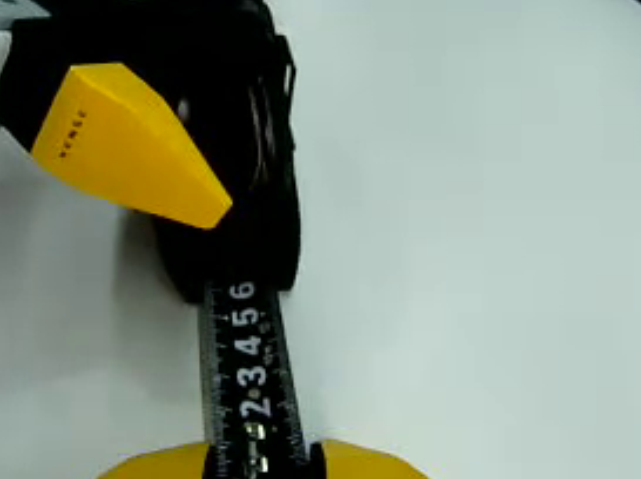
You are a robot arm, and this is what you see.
the spot at (599,55) depth estimate (inches) = 10.7
the spot at (50,334) range from camera (inches) = 6.2
the spot at (466,320) rearward offset from the spot at (55,430) (inches) = 1.1
distance camera to the spot at (567,275) (inches) = 6.7
measured depth of the spot at (463,381) (inches) = 5.8
the spot at (588,27) range from camera (inches) = 11.7
